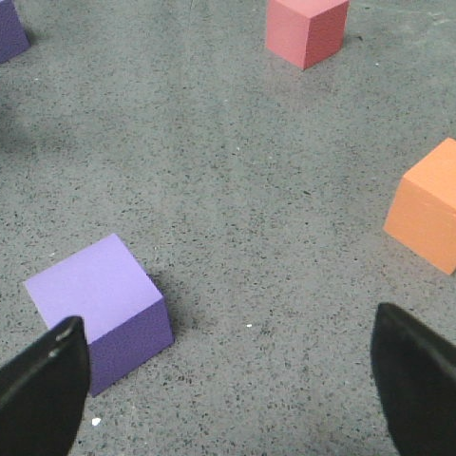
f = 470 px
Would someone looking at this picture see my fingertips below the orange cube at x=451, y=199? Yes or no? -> Yes.
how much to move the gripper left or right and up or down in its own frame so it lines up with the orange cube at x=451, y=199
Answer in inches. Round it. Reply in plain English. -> The alignment correction needed for the orange cube at x=451, y=199 in the end effector's frame is 6in right and 1in down.
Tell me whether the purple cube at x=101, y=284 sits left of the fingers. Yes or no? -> Yes
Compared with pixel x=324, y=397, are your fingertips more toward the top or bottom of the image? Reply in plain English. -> The fingertips are closer to the top edge than pixel x=324, y=397.
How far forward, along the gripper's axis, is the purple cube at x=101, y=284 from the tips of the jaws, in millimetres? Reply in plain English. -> Measured along the approach axis, the fingertips are short of the purple cube at x=101, y=284 by 146mm.
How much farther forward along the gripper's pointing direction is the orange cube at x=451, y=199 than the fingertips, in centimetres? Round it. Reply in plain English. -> For the fingertips to be even with the orange cube at x=451, y=199, the arm must advance 20cm.
